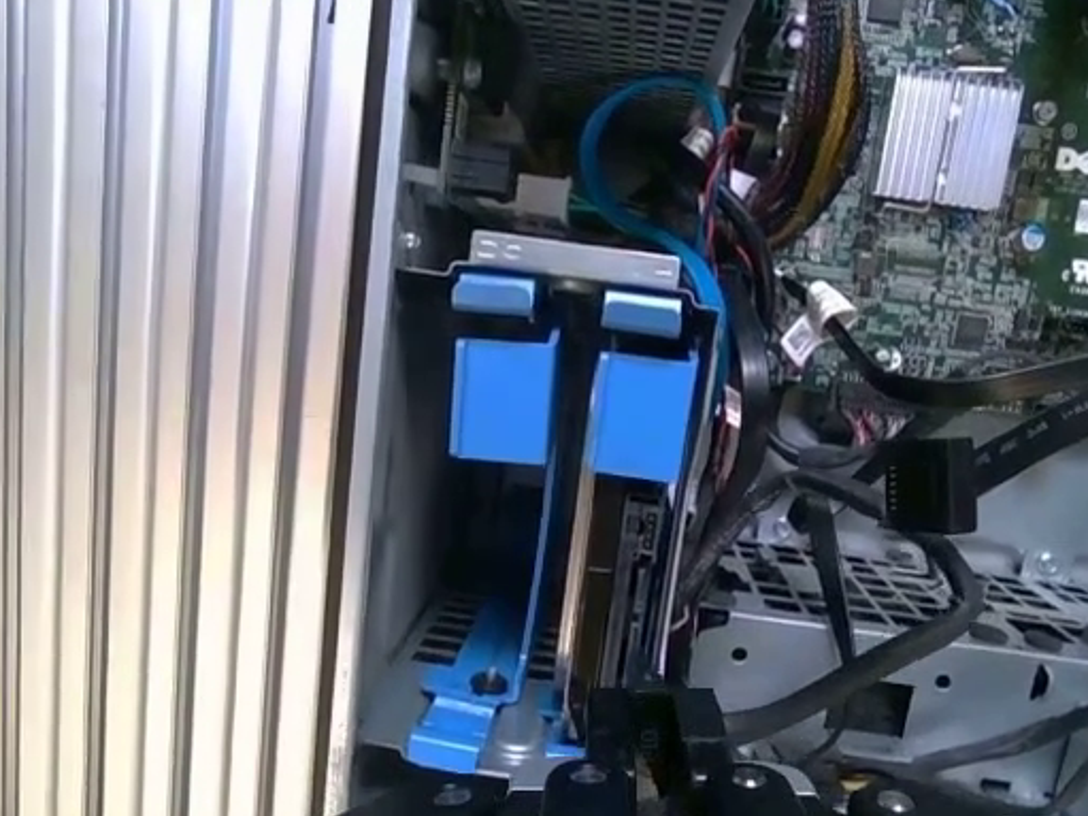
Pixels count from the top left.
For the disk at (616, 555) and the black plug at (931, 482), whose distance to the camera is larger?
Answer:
disk
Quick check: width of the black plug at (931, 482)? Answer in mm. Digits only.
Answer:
13
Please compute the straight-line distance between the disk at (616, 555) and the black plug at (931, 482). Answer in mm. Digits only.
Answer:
84
